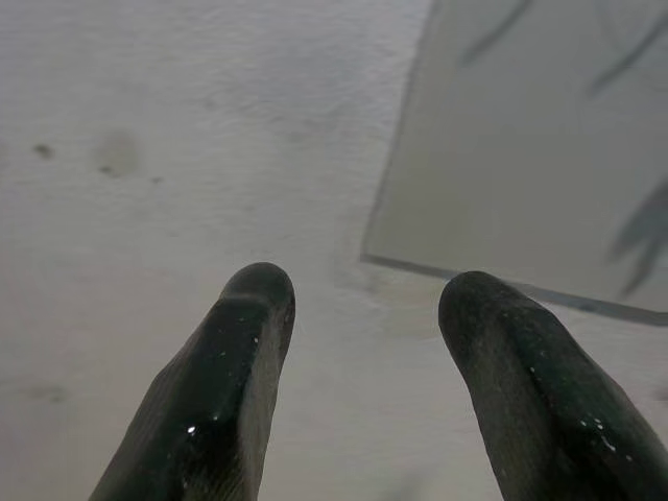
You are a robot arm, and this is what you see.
| the point at 13,235 vs the point at 34,110 farther | The point at 13,235 |
| Euclidean distance the point at 497,252 to the point at 30,110 | 25.2 centimeters |
| the point at 13,235 distance from the point at 399,229 | 22.1 centimeters |
| range to the point at 548,69 | 18.7 centimeters |
